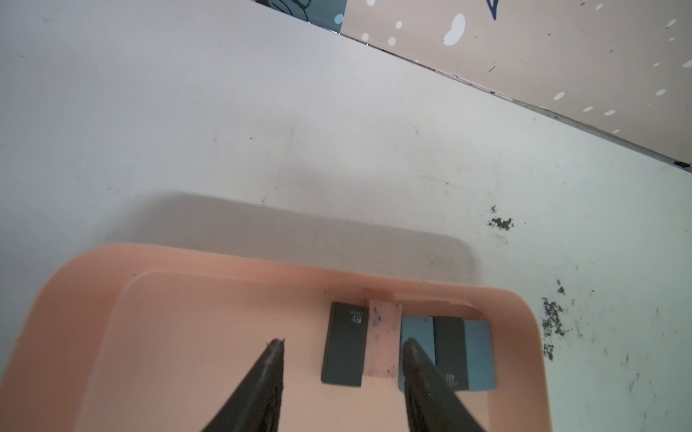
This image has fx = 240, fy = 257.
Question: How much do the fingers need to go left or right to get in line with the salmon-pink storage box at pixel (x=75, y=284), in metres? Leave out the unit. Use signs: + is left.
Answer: 0.126

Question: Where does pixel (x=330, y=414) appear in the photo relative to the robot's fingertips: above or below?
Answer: below

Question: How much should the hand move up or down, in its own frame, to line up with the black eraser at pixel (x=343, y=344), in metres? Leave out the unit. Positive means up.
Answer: -0.050

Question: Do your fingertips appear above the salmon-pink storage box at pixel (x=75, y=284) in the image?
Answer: no

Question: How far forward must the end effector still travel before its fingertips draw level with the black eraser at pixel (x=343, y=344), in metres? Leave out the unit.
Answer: 0.041

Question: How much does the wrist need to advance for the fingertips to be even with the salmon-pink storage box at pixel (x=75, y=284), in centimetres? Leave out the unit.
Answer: 2.4

